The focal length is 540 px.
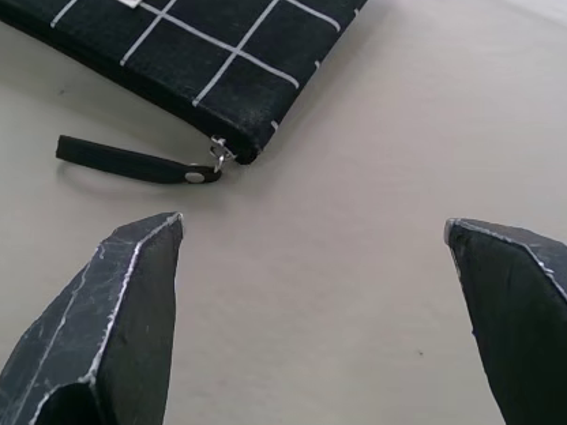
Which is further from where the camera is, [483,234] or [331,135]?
[331,135]

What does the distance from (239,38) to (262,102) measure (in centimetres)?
3.5

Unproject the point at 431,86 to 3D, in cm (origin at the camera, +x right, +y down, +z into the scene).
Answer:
(6.3, -5.4, 22.6)

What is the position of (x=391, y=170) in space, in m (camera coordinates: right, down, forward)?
(0.042, -0.016, 0.208)

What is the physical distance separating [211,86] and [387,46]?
0.08 metres

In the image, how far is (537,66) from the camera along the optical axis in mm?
227

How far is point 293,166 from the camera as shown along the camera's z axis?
0.21 meters

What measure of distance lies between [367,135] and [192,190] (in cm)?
7.3

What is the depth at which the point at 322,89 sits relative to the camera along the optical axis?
229 millimetres

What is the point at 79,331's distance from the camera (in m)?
0.06

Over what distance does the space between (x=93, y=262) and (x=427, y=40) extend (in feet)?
0.67

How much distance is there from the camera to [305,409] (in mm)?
162

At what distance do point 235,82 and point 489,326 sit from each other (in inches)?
6.24

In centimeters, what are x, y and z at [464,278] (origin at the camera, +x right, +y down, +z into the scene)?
(3.2, 1.2, 9.6)

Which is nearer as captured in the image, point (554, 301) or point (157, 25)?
point (554, 301)

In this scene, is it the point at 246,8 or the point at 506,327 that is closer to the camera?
the point at 506,327

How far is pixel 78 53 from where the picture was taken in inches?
9.31

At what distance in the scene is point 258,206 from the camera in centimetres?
20.6

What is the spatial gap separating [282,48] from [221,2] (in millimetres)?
39

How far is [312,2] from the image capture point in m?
0.23

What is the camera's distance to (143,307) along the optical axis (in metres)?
0.07
